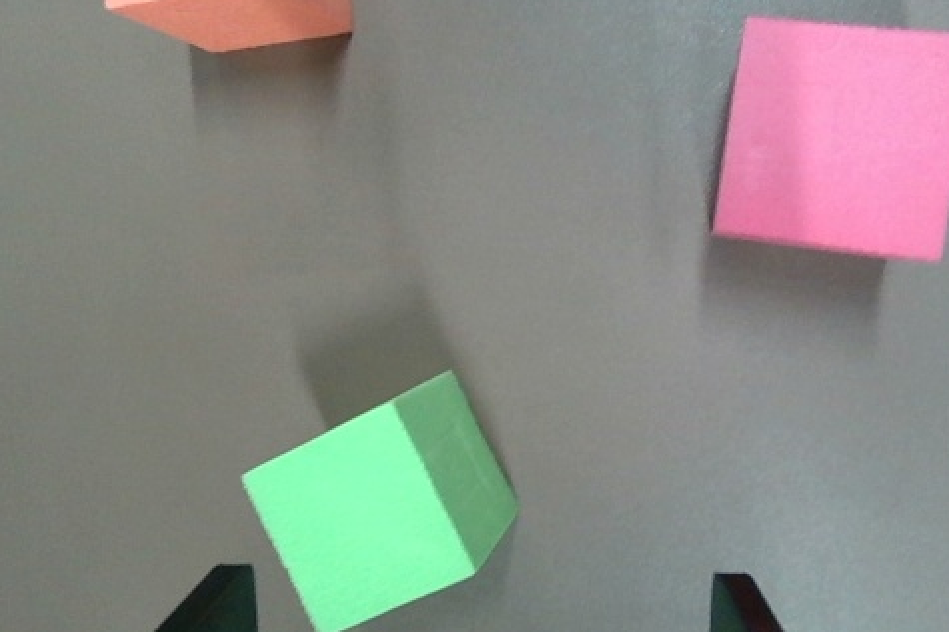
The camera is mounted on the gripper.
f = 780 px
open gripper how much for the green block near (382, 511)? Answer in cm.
8.1 centimetres
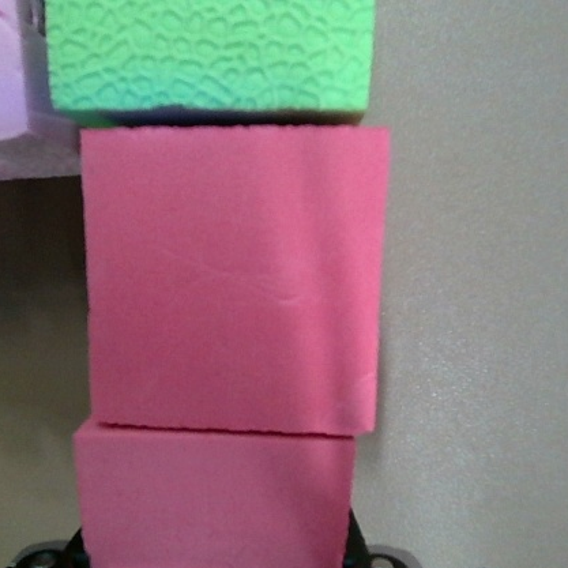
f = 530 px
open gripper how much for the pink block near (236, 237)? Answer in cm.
5.7 centimetres
